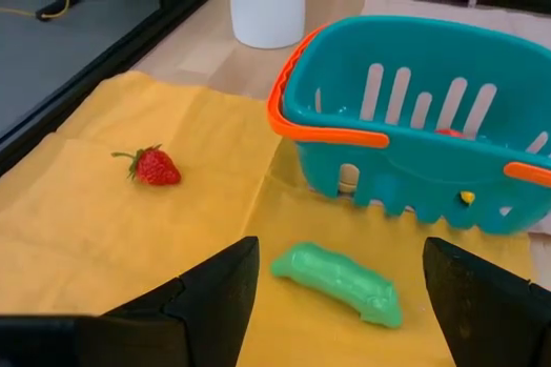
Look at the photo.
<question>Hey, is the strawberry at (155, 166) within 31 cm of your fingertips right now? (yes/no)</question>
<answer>yes</answer>
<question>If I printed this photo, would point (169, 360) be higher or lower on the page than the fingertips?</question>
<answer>lower</answer>
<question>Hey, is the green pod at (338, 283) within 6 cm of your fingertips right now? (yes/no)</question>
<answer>no</answer>
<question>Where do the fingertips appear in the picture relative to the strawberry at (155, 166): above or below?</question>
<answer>below</answer>
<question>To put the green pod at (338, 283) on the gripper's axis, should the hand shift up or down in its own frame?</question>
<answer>down</answer>
